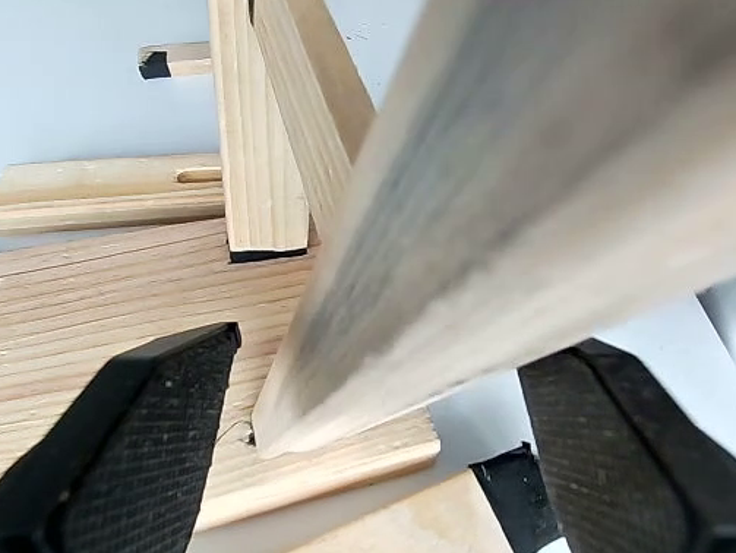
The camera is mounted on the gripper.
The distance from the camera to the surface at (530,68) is 4.5 cm.
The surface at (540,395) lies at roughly 8.1 cm from the camera.
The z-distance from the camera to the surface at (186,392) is 7.4 cm.
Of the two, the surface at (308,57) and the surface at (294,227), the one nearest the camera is the surface at (308,57).
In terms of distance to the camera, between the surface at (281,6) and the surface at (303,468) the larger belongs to the surface at (303,468).
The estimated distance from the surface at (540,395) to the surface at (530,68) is 5.8 cm.
